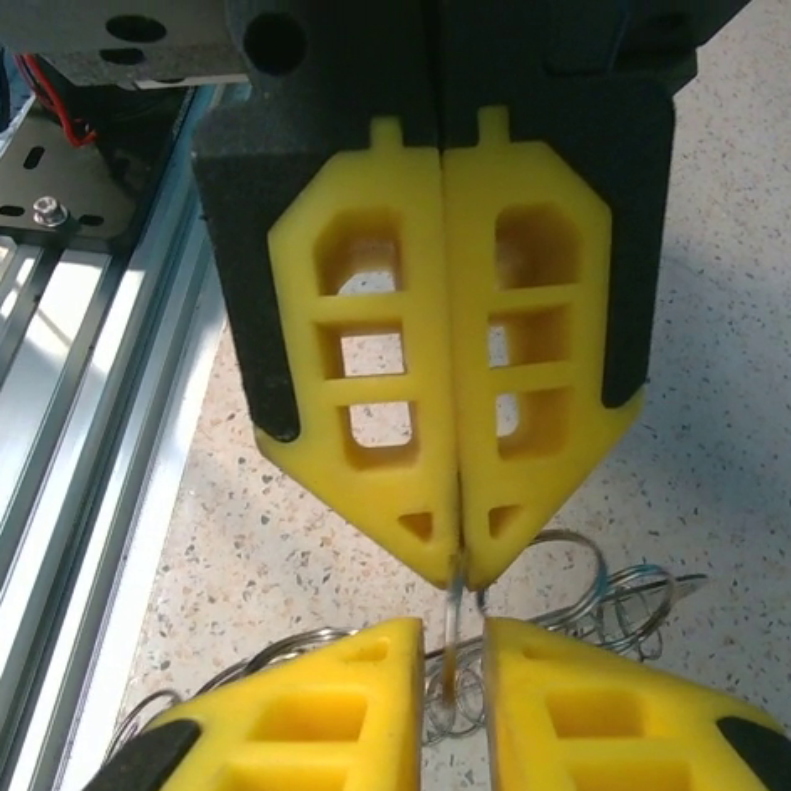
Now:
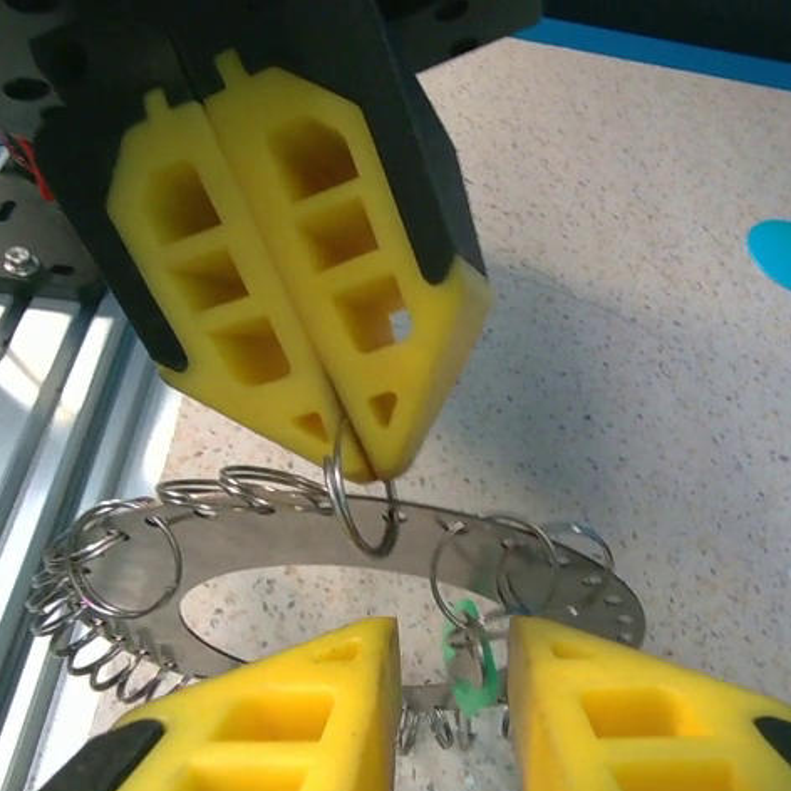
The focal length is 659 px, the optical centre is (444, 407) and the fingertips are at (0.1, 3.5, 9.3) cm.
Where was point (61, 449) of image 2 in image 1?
[93, 409]
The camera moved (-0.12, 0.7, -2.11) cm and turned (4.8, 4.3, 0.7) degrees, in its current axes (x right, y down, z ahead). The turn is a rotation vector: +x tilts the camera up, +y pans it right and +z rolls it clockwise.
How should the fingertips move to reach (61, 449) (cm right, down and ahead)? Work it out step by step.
Match in image 1: (93, 409)
Lens distortion: small
Without the rotation = (93, 409) rotated by (-4.8, -4.3, -0.7) degrees = (25, 471)
Shift in x = 25 - 61 = -36 px
Pixels from centre = 25 - 444 = -419 px
Depth = (focal length × move right - pixels from centre × move ahead) / shift = (659 × (-0.12) - (-419) × (-2.11)) / (-36) = (-79.08 - 884.09) / (-36) = -963.17 / (-36) = 26.8 cm
Right of the camera ≈ -15.8 cm
Down from the camera ≈ 1.8 cm
Offset = (right, down, depth) - fingertips = (-15.8, 1.8, 26.8) - (0.1, 3.5, 9.3) = (-15.9, -1.7, 17.5) cm
Is that point where the fingertips would close? no
